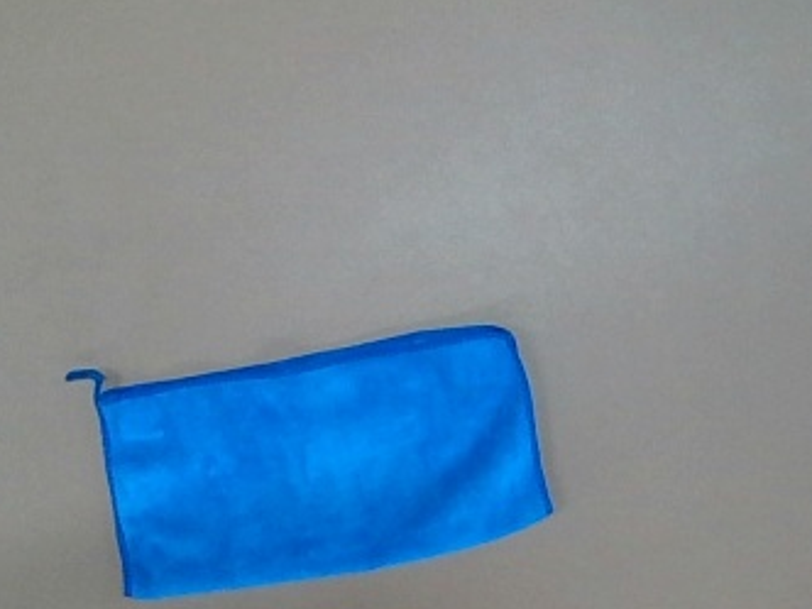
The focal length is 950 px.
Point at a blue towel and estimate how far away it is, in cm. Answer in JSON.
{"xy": [377, 453], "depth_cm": 63.6}
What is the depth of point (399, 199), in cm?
62.1
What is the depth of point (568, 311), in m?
0.630
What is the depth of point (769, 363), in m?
0.636
